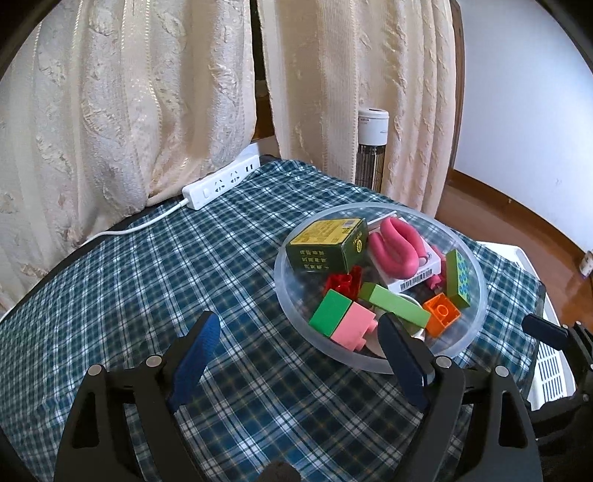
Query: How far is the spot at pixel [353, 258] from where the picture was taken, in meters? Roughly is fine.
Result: 0.21 meters.
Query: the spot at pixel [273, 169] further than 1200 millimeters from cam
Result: no
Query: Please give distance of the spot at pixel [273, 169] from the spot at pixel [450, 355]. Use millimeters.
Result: My estimate is 470 millimeters.
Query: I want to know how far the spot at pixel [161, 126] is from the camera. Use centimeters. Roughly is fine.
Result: Close to 35 centimeters.
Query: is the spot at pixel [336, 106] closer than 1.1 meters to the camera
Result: yes
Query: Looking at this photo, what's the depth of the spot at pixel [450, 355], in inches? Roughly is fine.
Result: The camera is 5 inches from the spot at pixel [450, 355].
